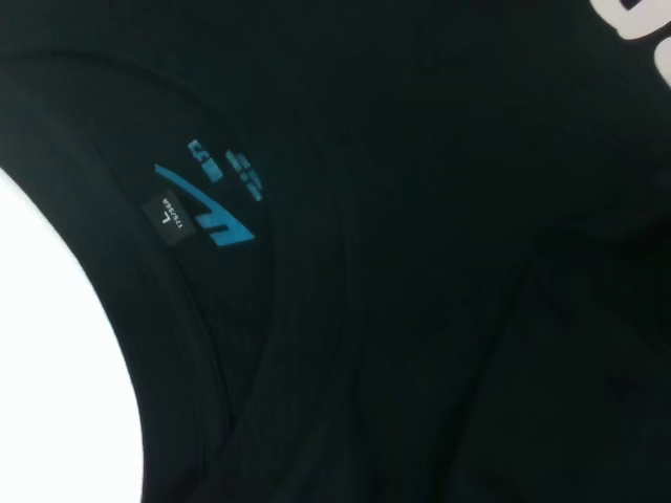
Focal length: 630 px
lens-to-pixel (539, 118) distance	8.3 inches
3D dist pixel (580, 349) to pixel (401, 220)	2.8 inches
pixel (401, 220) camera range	8.2 inches
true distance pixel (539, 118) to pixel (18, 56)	6.8 inches
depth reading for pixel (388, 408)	8.1 inches
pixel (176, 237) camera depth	8.2 inches
